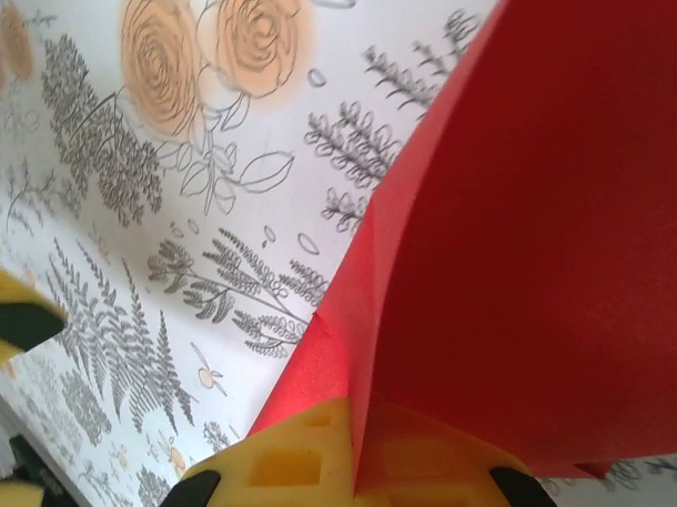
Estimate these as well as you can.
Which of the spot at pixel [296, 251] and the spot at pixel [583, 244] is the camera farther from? spot at pixel [296, 251]
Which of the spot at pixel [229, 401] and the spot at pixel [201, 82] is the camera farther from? spot at pixel [229, 401]
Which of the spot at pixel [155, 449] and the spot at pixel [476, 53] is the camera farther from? spot at pixel [155, 449]
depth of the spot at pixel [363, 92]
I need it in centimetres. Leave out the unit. 8.3
